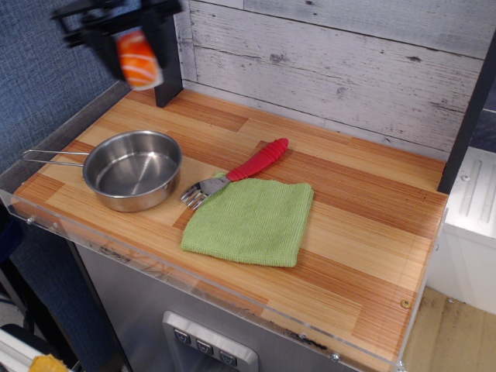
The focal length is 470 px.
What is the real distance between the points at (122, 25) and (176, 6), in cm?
4.6
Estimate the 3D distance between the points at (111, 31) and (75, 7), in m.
0.032
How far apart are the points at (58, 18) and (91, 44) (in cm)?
3.0
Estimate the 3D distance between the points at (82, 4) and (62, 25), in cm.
2.4
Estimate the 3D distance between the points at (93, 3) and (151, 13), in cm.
4.4
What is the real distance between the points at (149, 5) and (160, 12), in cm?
1.1
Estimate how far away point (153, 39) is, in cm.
38.3
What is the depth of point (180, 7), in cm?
37.9
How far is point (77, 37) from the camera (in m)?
0.381
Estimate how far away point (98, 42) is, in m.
0.377
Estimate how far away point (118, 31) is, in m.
0.383
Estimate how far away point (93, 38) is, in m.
0.374
